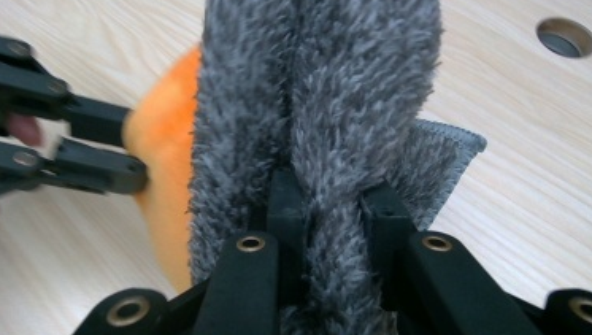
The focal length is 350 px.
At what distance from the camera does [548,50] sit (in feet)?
0.973

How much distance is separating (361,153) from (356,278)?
0.029 m

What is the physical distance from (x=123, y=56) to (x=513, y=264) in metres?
0.324

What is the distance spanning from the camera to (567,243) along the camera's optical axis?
219 mm

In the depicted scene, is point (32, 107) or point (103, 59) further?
point (103, 59)

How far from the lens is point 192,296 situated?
6.9 centimetres

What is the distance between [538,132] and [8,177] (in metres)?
0.320

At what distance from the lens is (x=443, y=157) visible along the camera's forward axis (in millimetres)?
123

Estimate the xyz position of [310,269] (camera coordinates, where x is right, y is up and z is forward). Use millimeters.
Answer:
(3, -24, 82)

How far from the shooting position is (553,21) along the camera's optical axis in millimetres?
312

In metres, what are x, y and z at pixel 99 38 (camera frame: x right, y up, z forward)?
(-0.168, 0.110, 0.291)

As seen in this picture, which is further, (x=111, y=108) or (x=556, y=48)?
(x=556, y=48)

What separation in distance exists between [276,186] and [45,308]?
0.625ft

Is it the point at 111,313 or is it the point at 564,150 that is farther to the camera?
the point at 564,150

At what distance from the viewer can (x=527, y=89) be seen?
0.903 feet

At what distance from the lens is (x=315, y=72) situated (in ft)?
0.275

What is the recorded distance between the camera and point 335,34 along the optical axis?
0.262 ft
